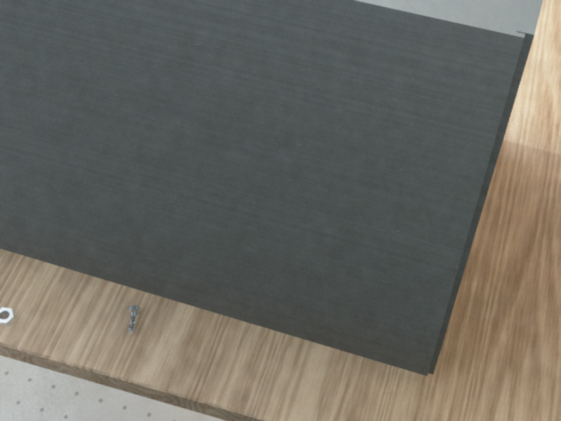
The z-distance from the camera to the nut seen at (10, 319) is 888 millimeters.
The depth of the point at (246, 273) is 818 millimeters.
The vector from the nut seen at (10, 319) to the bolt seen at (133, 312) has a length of 120 millimeters.
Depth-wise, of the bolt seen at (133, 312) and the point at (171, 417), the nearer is the bolt seen at (133, 312).
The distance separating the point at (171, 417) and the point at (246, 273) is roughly 869 millimeters.
